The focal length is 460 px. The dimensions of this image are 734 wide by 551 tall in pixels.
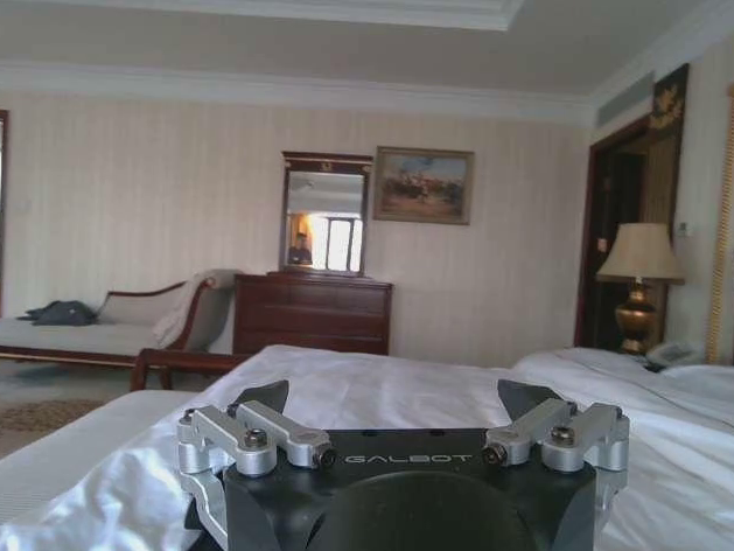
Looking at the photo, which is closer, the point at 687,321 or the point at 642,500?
the point at 642,500

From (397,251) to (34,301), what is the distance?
2.974 m

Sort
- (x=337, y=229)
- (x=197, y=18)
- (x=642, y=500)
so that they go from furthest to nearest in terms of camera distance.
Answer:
(x=337, y=229)
(x=197, y=18)
(x=642, y=500)

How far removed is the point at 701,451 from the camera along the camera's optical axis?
90.7 cm

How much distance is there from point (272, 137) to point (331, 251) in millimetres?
1033

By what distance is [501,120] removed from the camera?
367.5 cm

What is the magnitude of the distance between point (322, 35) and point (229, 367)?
7.300ft

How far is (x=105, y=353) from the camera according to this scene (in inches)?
118.65

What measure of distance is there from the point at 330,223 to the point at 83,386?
2098 millimetres

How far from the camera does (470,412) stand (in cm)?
117.2

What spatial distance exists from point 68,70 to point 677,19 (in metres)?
4.269

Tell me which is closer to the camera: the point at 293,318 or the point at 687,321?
the point at 687,321

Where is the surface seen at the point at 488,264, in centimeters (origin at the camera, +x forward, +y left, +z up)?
(369.3, -97.5, 9.0)

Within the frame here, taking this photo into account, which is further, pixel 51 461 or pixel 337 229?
pixel 337 229

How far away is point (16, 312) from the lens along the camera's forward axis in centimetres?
372.3

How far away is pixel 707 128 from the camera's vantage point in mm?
2337

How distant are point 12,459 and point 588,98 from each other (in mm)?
4046

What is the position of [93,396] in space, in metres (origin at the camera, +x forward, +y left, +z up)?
(2.938, 1.756, -0.777)

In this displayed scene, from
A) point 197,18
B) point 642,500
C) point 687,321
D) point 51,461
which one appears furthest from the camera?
point 197,18

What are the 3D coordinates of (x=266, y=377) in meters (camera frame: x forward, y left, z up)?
(1.403, 0.306, -0.312)

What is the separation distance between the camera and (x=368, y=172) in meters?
3.653

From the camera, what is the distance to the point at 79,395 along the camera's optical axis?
9.657ft

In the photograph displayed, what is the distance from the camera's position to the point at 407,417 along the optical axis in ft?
3.625
